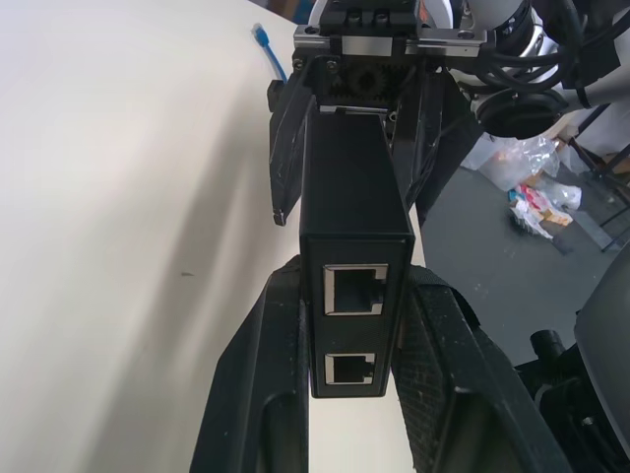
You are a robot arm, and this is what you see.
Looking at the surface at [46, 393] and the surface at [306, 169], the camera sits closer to the surface at [306, 169].
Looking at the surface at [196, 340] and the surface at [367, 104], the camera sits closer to the surface at [367, 104].
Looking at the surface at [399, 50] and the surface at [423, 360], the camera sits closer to the surface at [423, 360].
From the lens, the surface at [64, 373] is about 6 inches away.
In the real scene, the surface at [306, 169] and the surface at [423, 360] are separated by 2 inches, point to point.
